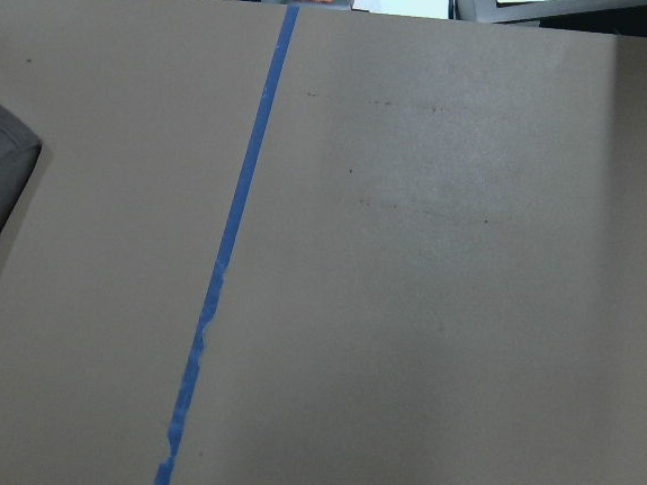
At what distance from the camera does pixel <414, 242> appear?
Approx. 35.9 cm

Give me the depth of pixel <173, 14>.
Approx. 43.5 cm

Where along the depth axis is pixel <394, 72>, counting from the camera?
Approx. 39.8 cm

